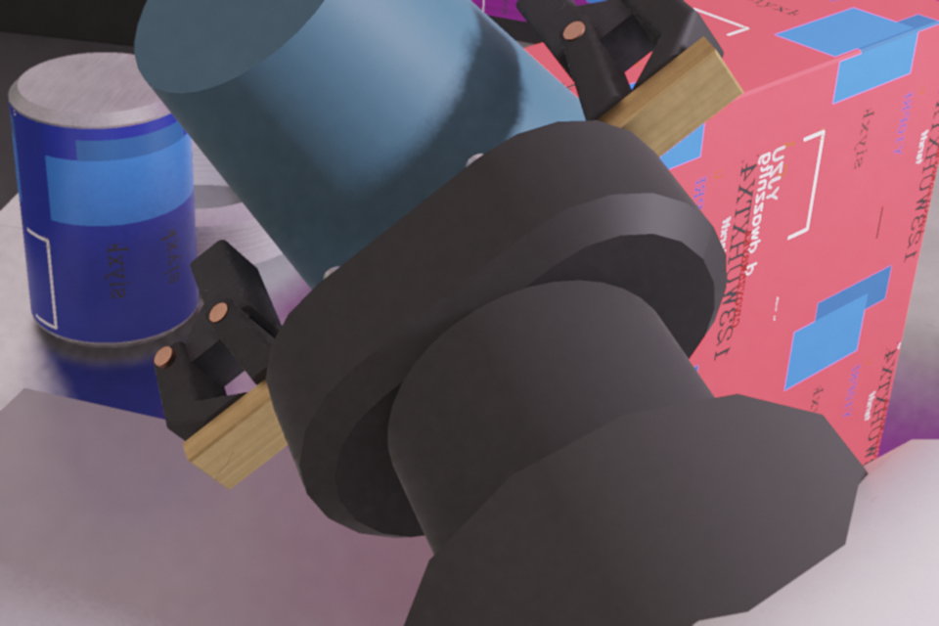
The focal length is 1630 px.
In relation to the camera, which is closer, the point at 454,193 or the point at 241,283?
the point at 454,193

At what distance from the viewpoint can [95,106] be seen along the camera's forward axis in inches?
25.91

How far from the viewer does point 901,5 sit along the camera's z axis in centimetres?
49.3

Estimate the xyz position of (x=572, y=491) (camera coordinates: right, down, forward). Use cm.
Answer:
(1.4, 2.4, 22.3)

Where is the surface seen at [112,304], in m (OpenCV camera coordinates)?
(-0.151, -0.004, 0.692)

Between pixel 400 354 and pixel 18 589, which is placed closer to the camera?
pixel 400 354

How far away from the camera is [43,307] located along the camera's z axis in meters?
0.703

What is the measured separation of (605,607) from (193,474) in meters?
0.437

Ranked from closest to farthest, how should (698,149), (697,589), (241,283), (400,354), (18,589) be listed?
1. (697,589)
2. (400,354)
3. (241,283)
4. (698,149)
5. (18,589)

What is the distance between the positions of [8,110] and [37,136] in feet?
8.511

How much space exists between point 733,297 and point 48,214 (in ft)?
1.078

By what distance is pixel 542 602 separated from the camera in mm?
216

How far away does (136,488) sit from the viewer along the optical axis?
2.031 feet

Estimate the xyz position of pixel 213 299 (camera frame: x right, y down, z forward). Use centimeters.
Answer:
(-5.4, -0.3, 34.3)

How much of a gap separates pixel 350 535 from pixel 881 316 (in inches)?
8.15

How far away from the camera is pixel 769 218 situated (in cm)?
46.0

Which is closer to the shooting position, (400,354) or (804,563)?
(804,563)

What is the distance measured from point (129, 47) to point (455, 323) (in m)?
3.291

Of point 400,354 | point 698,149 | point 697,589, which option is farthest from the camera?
point 698,149

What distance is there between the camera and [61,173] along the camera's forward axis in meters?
0.662

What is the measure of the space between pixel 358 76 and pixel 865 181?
22.3cm

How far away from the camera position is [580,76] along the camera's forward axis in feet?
1.036

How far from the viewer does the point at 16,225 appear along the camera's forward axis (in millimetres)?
801
